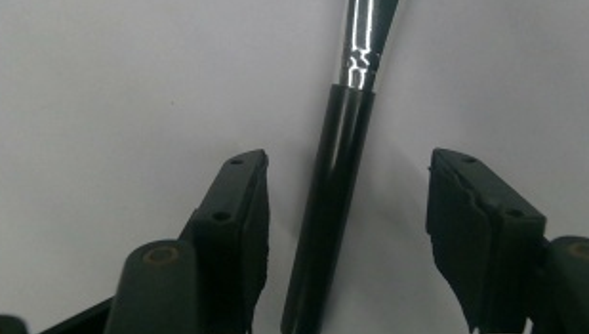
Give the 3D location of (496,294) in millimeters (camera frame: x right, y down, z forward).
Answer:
(35, 22, 70)

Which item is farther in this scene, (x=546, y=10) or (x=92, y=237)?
(x=92, y=237)

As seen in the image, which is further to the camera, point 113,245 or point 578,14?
point 113,245

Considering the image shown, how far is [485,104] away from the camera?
114 mm

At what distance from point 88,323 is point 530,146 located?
0.375 ft

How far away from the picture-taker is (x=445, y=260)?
0.087m

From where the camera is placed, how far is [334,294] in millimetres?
125

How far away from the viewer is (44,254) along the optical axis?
131mm

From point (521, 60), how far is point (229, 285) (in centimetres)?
9.8

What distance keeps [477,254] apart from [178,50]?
3.67 inches

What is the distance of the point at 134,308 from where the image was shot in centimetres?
5.5

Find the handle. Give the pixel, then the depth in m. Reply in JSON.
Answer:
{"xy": [336, 186], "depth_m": 0.112}

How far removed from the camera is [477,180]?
0.260ft

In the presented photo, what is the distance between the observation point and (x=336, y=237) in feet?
0.378

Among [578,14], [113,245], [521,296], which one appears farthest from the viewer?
[113,245]

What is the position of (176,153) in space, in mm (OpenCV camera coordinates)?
(-34, -4, 123)

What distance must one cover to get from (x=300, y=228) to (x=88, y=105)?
7.1cm

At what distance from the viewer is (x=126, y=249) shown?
128 millimetres
